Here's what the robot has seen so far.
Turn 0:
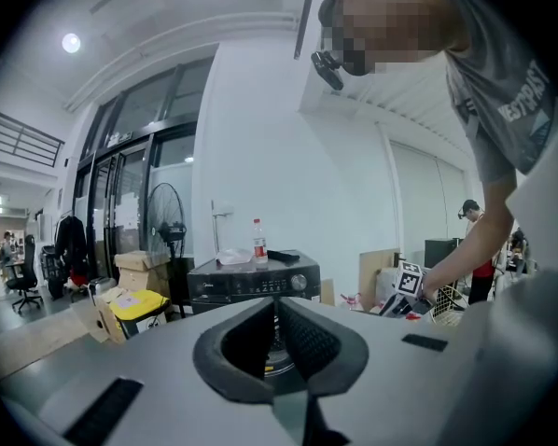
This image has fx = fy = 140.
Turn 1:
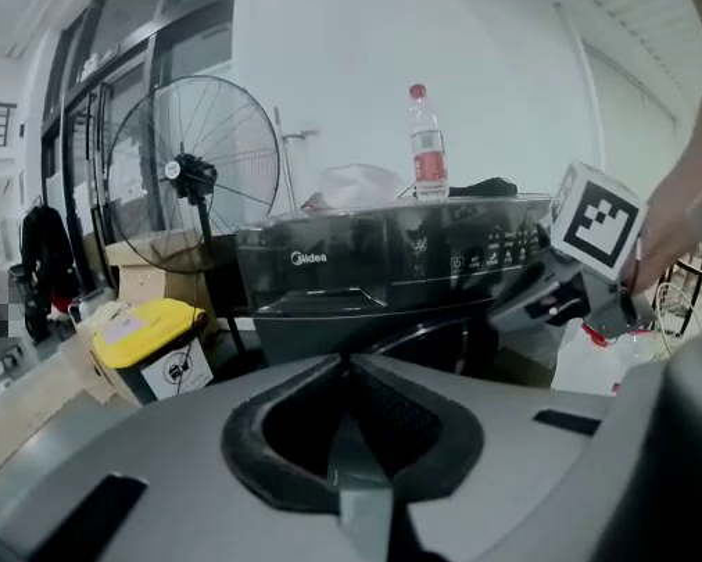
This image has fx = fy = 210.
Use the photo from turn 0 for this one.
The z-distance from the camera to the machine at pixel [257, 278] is 54 centimetres.
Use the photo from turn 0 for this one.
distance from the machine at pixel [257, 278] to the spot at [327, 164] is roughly 135 centimetres
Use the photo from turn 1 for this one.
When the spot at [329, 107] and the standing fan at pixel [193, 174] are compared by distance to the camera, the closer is the standing fan at pixel [193, 174].
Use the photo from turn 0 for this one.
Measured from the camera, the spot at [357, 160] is 144 centimetres away.
